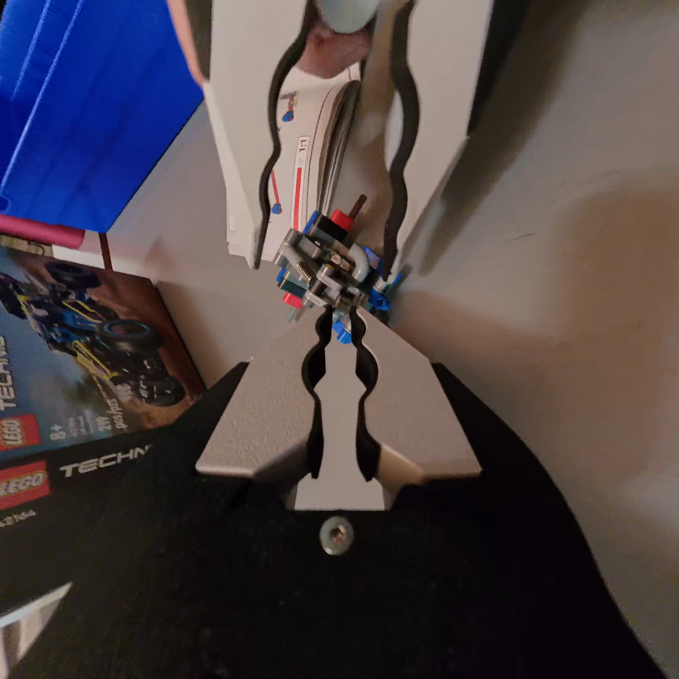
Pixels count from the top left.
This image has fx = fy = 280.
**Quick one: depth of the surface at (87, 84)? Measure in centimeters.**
Roughly 25.0 cm.

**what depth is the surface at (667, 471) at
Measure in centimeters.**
Estimated at 12.2 cm.

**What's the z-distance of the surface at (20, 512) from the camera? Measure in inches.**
Looks like 5.6 in.

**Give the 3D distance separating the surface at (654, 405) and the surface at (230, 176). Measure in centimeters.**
It comes to 20.1 cm.

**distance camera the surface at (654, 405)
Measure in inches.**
Roughly 4.9 in.

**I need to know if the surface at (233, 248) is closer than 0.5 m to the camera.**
yes

